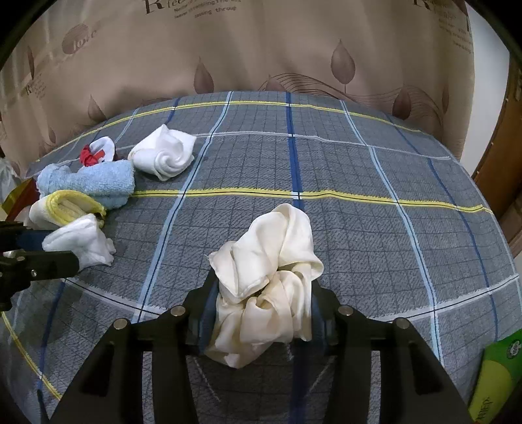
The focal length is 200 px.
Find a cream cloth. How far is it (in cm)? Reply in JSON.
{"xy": [272, 258], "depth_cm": 9.3}
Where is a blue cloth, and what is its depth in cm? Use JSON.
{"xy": [107, 181], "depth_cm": 14.3}
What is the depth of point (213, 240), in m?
0.14
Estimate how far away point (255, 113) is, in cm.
27.8
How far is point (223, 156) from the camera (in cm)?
21.0
